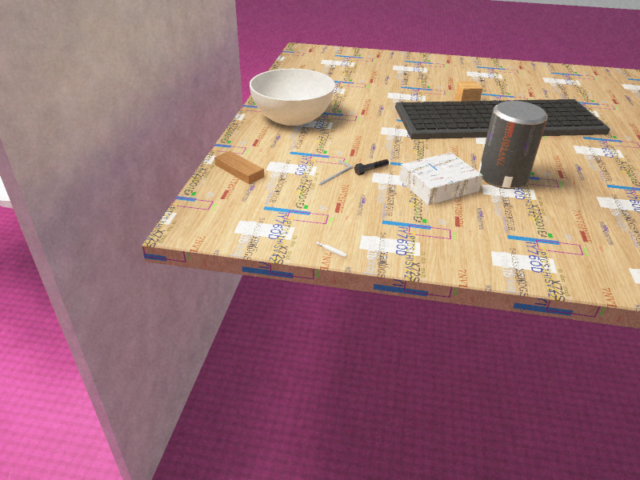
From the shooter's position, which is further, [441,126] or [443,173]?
[441,126]

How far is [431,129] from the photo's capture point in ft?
2.957

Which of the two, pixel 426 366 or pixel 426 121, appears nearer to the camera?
pixel 426 121

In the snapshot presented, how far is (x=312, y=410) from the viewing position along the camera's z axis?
128.0 cm

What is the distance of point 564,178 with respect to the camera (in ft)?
2.647

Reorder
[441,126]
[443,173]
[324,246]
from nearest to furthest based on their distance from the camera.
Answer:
[324,246] < [443,173] < [441,126]

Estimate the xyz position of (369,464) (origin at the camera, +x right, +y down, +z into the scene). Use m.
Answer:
(0.110, 0.502, 1.172)

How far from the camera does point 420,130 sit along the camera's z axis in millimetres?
897

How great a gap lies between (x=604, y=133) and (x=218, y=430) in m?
1.023

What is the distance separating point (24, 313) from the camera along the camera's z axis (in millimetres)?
1514

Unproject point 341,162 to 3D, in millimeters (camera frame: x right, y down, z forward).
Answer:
(33, -123, 826)

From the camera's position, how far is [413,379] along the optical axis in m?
1.358

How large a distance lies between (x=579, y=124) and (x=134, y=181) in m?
0.783

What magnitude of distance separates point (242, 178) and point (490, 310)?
1050mm

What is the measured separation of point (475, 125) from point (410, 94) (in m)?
0.194

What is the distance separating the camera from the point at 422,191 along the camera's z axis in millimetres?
742

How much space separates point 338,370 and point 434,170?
768 mm

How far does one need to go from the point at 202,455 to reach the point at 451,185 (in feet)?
2.776

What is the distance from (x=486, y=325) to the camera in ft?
4.977

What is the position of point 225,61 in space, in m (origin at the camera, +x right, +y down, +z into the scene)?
(-0.229, -0.432, 1.265)

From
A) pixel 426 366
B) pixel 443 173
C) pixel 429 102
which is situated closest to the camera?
pixel 443 173

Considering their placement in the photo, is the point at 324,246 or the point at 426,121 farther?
the point at 426,121

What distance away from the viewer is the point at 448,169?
2.509 feet
